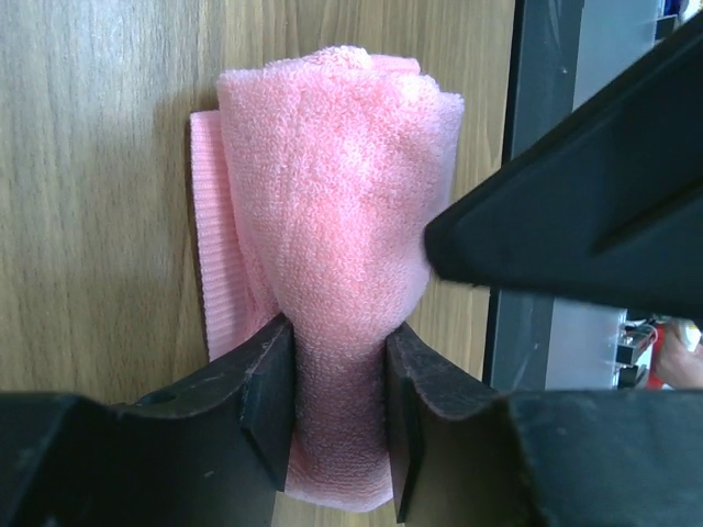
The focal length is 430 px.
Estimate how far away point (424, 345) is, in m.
0.11
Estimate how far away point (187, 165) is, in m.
0.13
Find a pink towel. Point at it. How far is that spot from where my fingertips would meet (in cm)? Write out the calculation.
Where the fingertips would meet: pixel (337, 316), depth ≈ 14.9 cm
Pink towel: pixel (325, 154), depth ≈ 11.7 cm
Forward = object depth - fingertip depth = 11.7 - 14.9 = -3.2 cm
Right of the fingertips ≈ -0.2 cm
Down from the fingertips ≈ -4.8 cm
Total distance = √(forward² + right² + down²) = √((-3.2)² + (-0.2)² + (-4.8)²) = 5.8 cm
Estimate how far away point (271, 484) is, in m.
0.11
